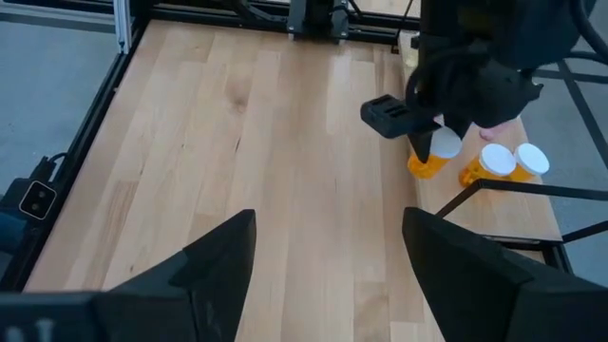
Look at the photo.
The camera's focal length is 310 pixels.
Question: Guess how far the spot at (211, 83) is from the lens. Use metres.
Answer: 0.574 metres

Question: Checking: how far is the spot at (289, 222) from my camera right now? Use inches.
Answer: 18.0 inches

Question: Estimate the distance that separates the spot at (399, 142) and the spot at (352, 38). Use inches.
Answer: 10.4 inches

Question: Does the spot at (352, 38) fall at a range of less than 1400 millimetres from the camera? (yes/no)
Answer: Yes

